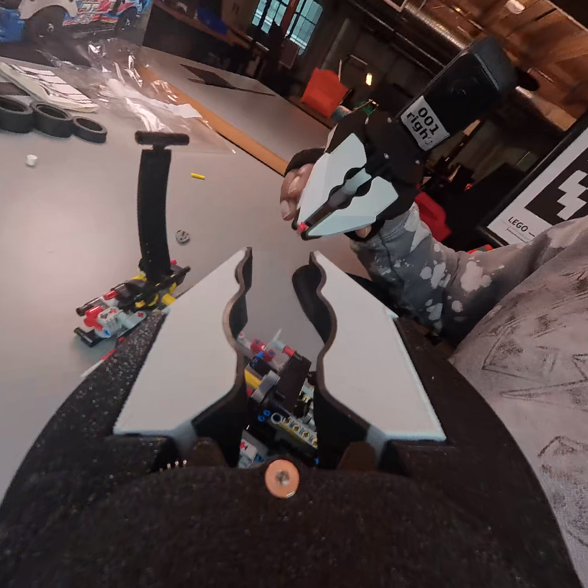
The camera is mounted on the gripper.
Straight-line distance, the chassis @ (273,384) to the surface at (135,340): 15.0 cm.
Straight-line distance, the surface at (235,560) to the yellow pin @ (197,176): 51.3 cm.
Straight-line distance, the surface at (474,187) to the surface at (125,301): 145.4 cm.
